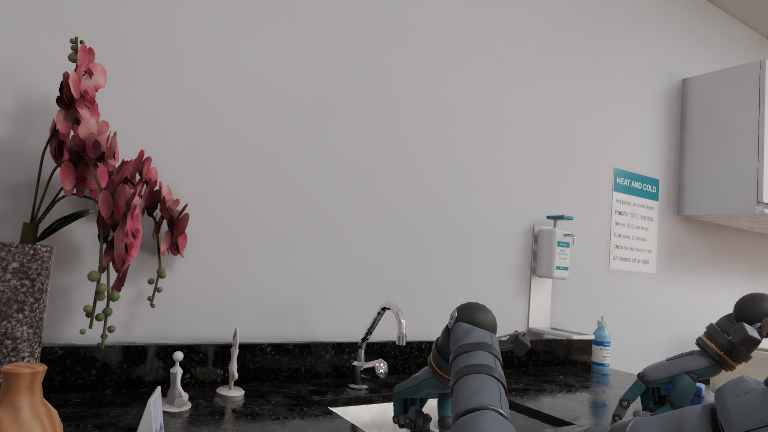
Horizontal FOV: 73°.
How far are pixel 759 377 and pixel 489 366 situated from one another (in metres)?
1.864

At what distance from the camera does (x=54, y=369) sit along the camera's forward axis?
97.6cm

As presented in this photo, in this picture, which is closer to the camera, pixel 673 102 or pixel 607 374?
pixel 607 374

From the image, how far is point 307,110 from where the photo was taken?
4.224ft

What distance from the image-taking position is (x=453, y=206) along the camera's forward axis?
60.10 inches

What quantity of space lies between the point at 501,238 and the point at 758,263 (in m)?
1.721

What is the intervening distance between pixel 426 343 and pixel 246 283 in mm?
531

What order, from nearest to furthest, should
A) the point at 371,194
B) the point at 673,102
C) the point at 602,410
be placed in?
the point at 602,410
the point at 371,194
the point at 673,102

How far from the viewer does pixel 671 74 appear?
85.45 inches

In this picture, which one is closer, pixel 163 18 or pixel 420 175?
pixel 163 18

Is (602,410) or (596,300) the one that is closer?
(602,410)

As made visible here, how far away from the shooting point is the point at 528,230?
66.57 inches

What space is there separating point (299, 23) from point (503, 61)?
69.2 cm

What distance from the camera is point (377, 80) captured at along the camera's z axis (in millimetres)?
1399

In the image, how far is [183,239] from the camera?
41.34 inches

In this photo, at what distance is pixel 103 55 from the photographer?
1052 millimetres

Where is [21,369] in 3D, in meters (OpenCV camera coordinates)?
(-0.436, 0.184, 0.628)

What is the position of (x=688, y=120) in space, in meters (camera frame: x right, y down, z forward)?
(1.261, -0.396, 2.166)

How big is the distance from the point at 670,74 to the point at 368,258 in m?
1.622

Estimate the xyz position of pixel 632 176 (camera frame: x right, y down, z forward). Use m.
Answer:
(0.949, -0.151, 1.998)

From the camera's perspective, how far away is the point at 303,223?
4.177 ft

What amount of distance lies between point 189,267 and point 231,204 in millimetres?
165

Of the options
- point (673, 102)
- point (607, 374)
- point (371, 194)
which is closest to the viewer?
point (371, 194)
